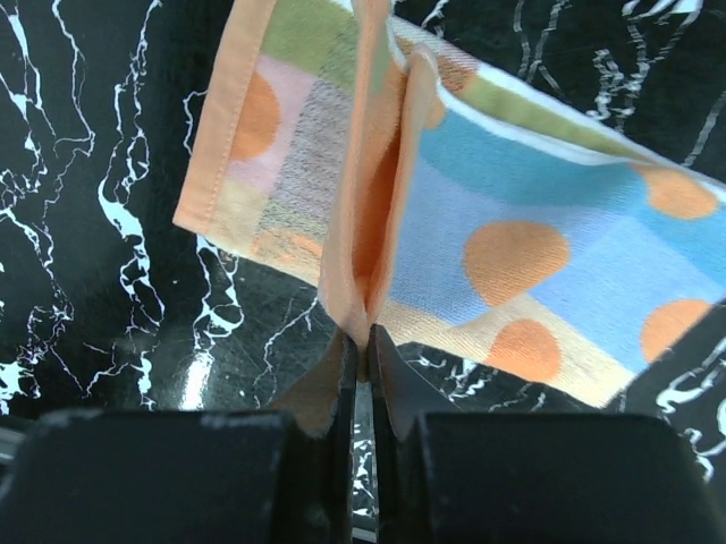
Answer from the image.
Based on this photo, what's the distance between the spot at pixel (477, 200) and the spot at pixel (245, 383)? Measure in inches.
7.3in

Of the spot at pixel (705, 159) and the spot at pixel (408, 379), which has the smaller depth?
the spot at pixel (408, 379)

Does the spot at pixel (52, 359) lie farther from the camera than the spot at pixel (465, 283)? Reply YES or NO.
YES

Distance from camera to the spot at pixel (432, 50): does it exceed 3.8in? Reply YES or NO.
YES

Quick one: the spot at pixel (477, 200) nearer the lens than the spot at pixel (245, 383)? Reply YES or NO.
YES

